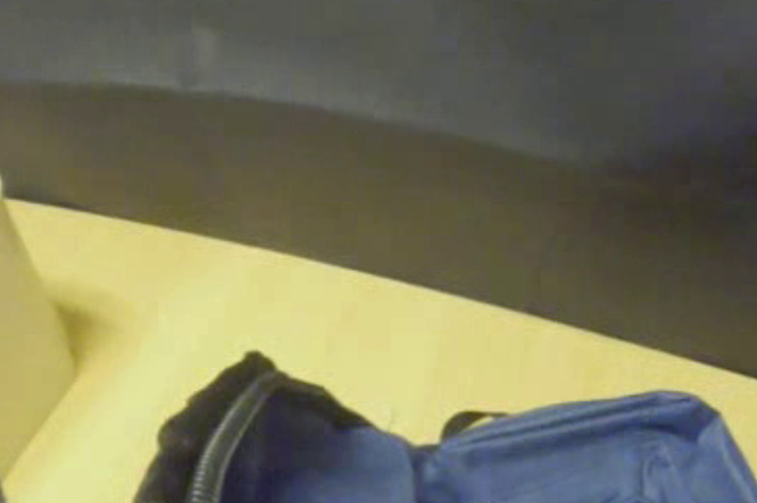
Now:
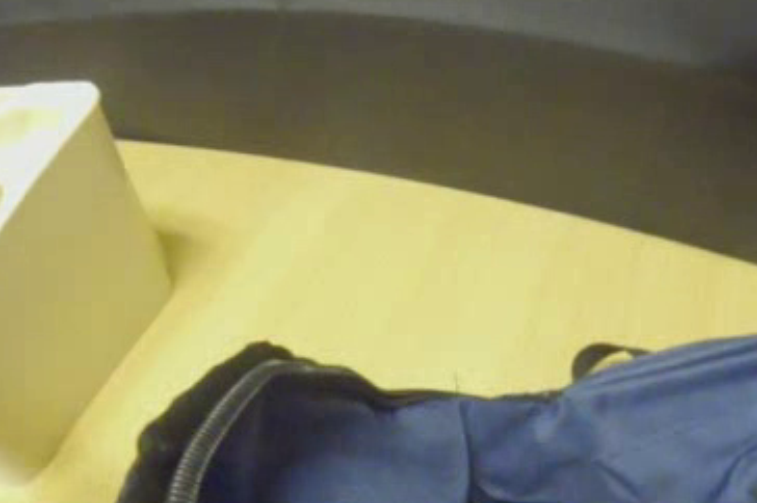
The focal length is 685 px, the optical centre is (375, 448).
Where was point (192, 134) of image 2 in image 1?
[101, 202]
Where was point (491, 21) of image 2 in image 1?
[390, 111]
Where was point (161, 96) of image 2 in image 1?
[70, 165]
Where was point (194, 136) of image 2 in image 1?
[103, 204]
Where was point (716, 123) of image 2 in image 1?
[608, 214]
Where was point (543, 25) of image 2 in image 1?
[441, 117]
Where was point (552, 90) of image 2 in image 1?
[447, 180]
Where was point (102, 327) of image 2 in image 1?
[9, 410]
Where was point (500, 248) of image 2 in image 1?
[392, 331]
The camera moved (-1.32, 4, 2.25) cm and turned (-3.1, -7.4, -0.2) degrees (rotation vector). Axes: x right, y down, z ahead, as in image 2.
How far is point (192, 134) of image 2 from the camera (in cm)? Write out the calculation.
In image 1: (101, 202)
Lens distortion: too large to triangulate
Depth by eye: about 57.8 cm
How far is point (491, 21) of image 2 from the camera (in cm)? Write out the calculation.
In image 1: (390, 111)
Lens distortion: too large to triangulate
Depth by eye: about 34.7 cm
